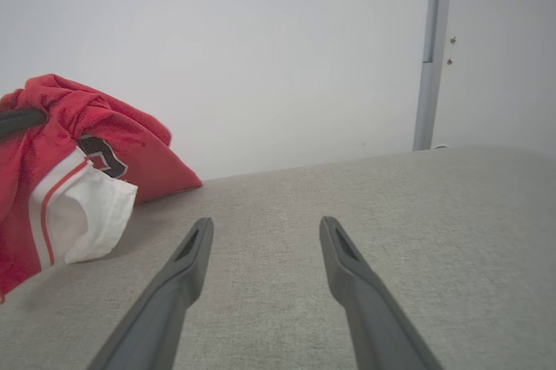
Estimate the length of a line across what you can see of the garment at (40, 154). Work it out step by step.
Actual size ≈ 17.3 cm
Endpoints: (11, 93), (90, 259)
Size in pixels = √((90 − 11)² + (259 − 93)²) = 184 px
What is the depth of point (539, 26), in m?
0.483
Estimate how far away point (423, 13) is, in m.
0.440
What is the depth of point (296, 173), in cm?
37.8
